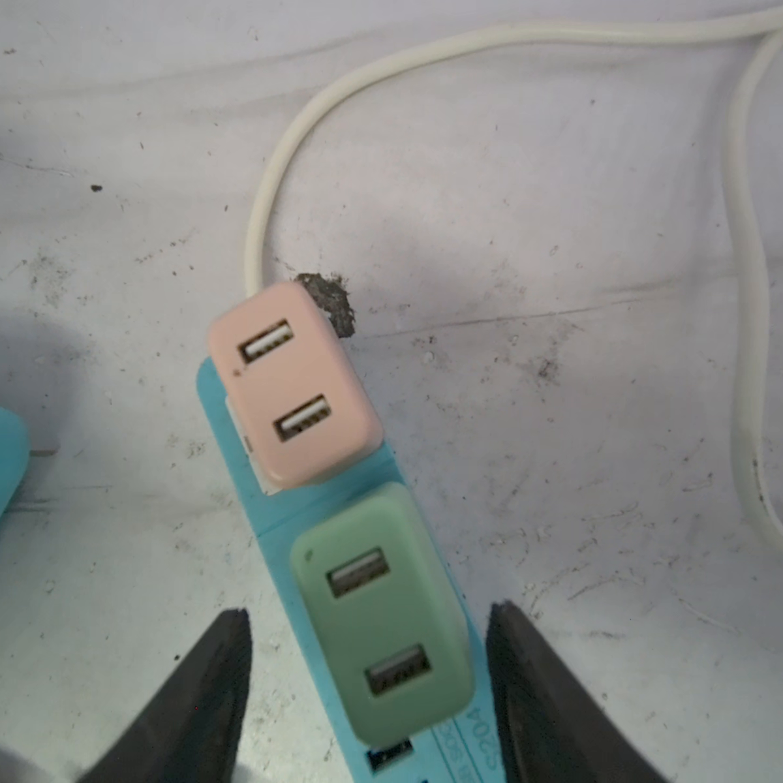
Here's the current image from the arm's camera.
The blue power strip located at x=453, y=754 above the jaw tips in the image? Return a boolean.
False
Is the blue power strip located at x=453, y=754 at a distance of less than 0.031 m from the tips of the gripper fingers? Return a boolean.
False
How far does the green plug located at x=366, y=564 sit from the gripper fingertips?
1.7 cm
